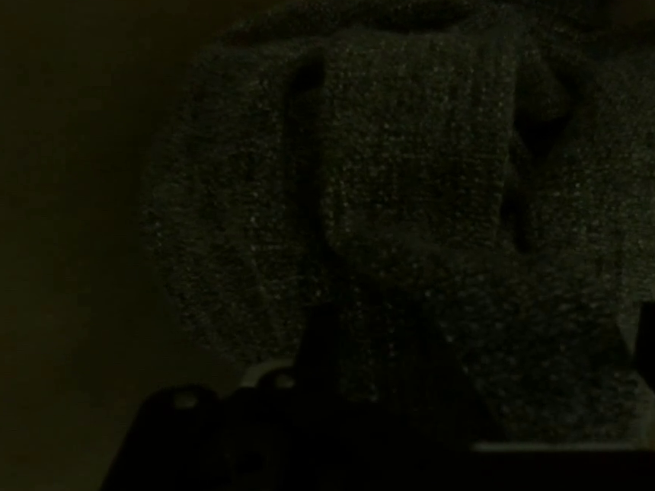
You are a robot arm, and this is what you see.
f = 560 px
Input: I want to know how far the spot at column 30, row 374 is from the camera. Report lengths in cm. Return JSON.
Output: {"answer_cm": 34.6}
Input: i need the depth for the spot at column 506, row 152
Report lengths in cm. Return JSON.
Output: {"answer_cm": 21.6}
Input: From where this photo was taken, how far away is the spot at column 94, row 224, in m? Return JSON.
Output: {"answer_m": 0.336}
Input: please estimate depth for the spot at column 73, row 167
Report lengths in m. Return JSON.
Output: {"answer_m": 0.326}
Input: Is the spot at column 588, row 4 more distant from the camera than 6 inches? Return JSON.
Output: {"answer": true}
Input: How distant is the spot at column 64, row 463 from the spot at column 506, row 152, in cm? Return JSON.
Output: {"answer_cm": 32.4}
